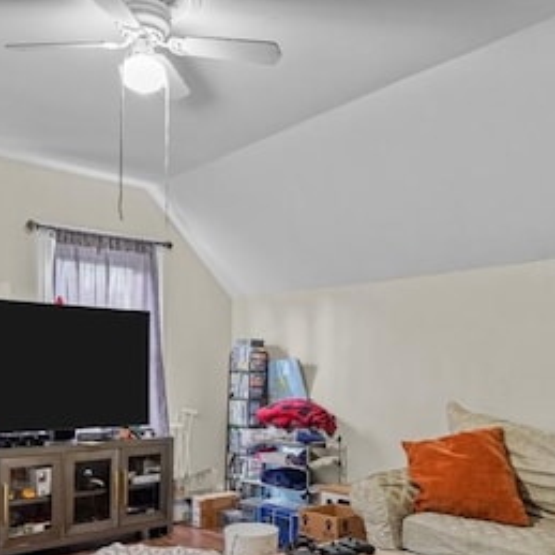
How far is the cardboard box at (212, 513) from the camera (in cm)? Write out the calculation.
Endpoints: (190, 502), (238, 502)
Real size ≈ 35.2 cm
Size in the image = 238 − 190 = 48 px
Focal length ≈ 640 px
Distance = focal length × real size / size in the image = 640 × 35.2 / 48 = 469.3 cm
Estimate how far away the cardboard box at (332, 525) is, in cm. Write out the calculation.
Endpoints: (299, 525), (364, 521)
Real size ≈ 40.6 cm
Size in the image = √((364 − 299)² + (525 − 521)²) = 65 px
Distance = focal length × real size / size in the image = 640 × 40.6 / 65 = 399.8 cm
